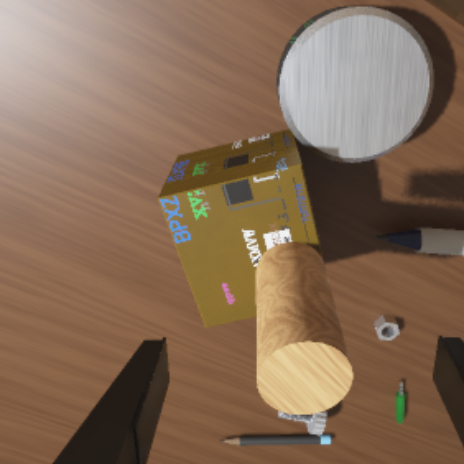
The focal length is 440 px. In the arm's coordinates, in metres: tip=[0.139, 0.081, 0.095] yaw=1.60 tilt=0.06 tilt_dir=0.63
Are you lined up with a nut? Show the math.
Nut: pixel (389, 331)
Spot straight below the gripper: (282, 212)
Offset right in the picture: about 0.087 m
Offset up in the picture: about -0.134 m
Picture right, in the arm's axes = (cos(yaw), sin(yaw)) = (cos(1.60), sin(1.60)) = (-0.029, 1.000)
Picture up, in the arm's axes = (-sin(yaw), cos(yaw)) = (-1.000, -0.029)
Move = offset right * picture right + offset up * picture up = 0.087 * (-0.029, 1.000) + (-0.134) * (-1.000, -0.029) = (0.131, 0.091) m
New position = tip + move = (0.139, 0.081) + (0.131, 0.091) = (0.270, 0.172) m
Length of the move = sqrt(0.131^2 + 0.091^2) = 0.160 m
Lined up (within 0.02 m)? 0.160 >= 0.02, so no
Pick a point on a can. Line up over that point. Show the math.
Can: pixel (354, 83)
Spot straight below the gripper: (282, 212)
Offset right in the picture: about 0.040 m
Offset up in the picture: about 0.062 m
Picture right, in the arm's axes = (cos(yaw), sin(yaw)) = (cos(1.60), sin(1.60)) = (-0.029, 1.000)
Picture up, in the arm's axes = (-sin(yaw), cos(yaw)) = (-1.000, -0.029)
Move = offset right * picture right + offset up * picture up = 0.040 * (-0.029, 1.000) + 0.062 * (-1.000, -0.029) = (-0.063, 0.038) m
New position = tip + move = (0.139, 0.081) + (-0.063, 0.038) = (0.076, 0.119) m
Length of the move = sqrt((-0.063)^2 + 0.038^2) = 0.074 m
Lined up before moving (within 0.02 m)? 0.074 >= 0.02, so no
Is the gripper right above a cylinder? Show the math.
Cylinder: pixel (298, 333)
Spot straight below the gripper: (282, 212)
Offset right in the picture: about 0.003 m
Offset up in the picture: about -0.017 m
Picture right, in the arm's axes = (cos(yaw), sin(yaw)) = (cos(1.60), sin(1.60)) = (-0.029, 1.000)
Picture up, in the arm's axes = (-sin(yaw), cos(yaw)) = (-1.000, -0.029)
Move = offset right * picture right + offset up * picture up = 0.003 * (-0.029, 1.000) + (-0.017) * (-1.000, -0.029) = (0.017, 0.003) m
New position = tip + move = (0.139, 0.081) + (0.017, 0.003) = (0.156, 0.084) m
Length of the move = sqrt(0.017^2 + 0.003^2) = 0.017 m
Lined up (within 0.02 m)? 0.017 < 0.02, so yes
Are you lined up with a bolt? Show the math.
Bolt: pixel (313, 420)
Spot straight below the gripper: (282, 212)
Offset right in the picture: about 0.029 m
Offset up in the picture: about -0.207 m
Picture right, in the arm's axes = (cos(yaw), sin(yaw)) = (cos(1.60), sin(1.60)) = (-0.029, 1.000)
Picture up, in the arm's axes = (-sin(yaw), cos(yaw)) = (-1.000, -0.029)
Move = offset right * picture right + offset up * picture up = 0.029 * (-0.029, 1.000) + (-0.207) * (-1.000, -0.029) = (0.206, 0.035) m
New position = tip + move = (0.139, 0.081) + (0.206, 0.035) = (0.345, 0.116) m
Length of the move = sqrt(0.206^2 + 0.035^2) = 0.209 m
Lined up (within 0.02 m)? 0.209 >= 0.02, so no
